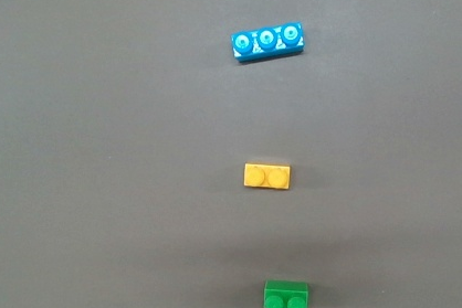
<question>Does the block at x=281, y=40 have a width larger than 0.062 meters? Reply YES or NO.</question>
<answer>NO</answer>
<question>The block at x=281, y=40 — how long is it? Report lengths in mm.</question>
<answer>Around 93 millimeters long.</answer>
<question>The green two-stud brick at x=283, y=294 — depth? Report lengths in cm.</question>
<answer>61.8 centimeters.</answer>
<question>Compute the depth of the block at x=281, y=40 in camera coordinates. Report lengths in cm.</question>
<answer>Roughly 56.7 centimeters.</answer>
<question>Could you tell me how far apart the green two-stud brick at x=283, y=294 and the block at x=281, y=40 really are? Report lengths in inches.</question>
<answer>Around 13.9 inches.</answer>
